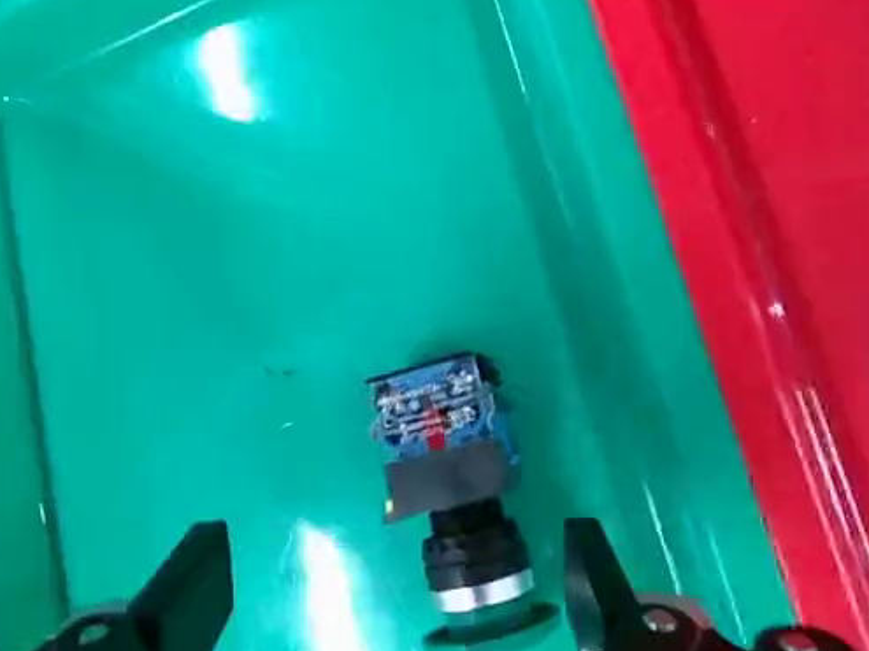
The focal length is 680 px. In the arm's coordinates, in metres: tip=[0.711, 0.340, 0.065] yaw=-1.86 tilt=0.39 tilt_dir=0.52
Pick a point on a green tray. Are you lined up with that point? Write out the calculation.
Green tray: pixel (287, 143)
Going straight down, the gripper lands at: (440, 512)
Error right in the picture ≈ -0.062 m
Error up in the picture ≈ 0.122 m
Picture right, in the arm's axes = (cos(yaw), sin(yaw)) = (cos(-1.86), sin(-1.86)) = (-0.285, -0.958)
Picture up, in the arm's axes = (-sin(yaw), cos(yaw)) = (0.958, -0.285)
Move = error right × picture right + error up × picture up = -0.062 × (-0.285, -0.958) + 0.122 × (0.958, -0.285) = (0.135, 0.025) m
New position = tip + move = (0.711, 0.340) + (0.135, 0.025) = (0.846, 0.365) m
Length of the move = √(0.135² + 0.025²) = 0.137 m
Lined up (within 0.02 m)? 0.137 ≥ 0.02, so no
